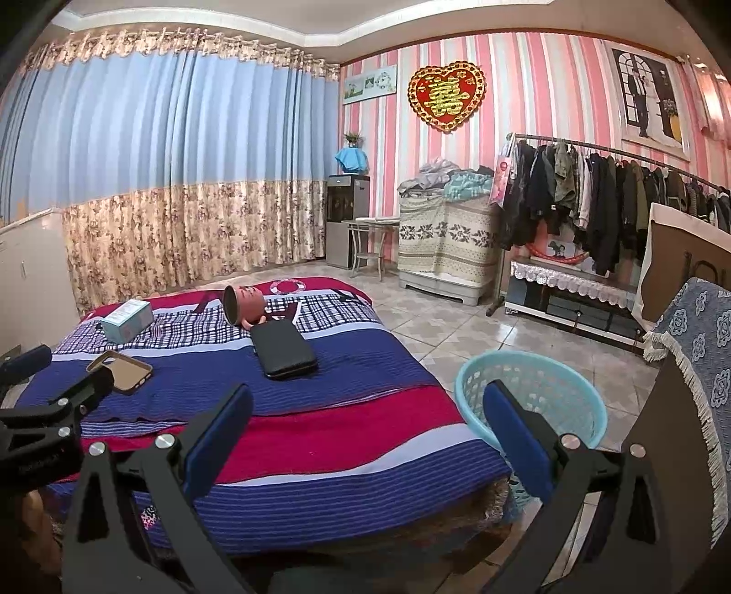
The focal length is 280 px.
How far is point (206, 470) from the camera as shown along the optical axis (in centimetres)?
6.4

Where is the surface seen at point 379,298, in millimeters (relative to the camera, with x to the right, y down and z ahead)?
(103, -12, 2203)

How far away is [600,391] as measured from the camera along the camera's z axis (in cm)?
100.3

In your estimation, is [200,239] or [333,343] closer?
[333,343]

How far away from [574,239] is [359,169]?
224.5cm

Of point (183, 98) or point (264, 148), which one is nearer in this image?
point (183, 98)

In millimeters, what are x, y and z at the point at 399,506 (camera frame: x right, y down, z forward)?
(30, 185, 203)

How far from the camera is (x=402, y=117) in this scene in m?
2.48

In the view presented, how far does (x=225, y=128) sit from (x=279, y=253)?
1490 millimetres

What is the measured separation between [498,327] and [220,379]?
1756 mm

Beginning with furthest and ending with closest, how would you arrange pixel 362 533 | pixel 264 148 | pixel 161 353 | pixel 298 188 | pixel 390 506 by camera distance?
pixel 298 188 > pixel 264 148 > pixel 161 353 > pixel 390 506 > pixel 362 533

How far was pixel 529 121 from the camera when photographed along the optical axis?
1730 mm

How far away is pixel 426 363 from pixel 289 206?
2.31 metres

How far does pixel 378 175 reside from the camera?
2880 millimetres

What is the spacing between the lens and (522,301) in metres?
1.88

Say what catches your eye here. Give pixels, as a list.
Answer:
- blue cover (704, 347)

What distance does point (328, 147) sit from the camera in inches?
117.43

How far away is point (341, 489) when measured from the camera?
0.22 m
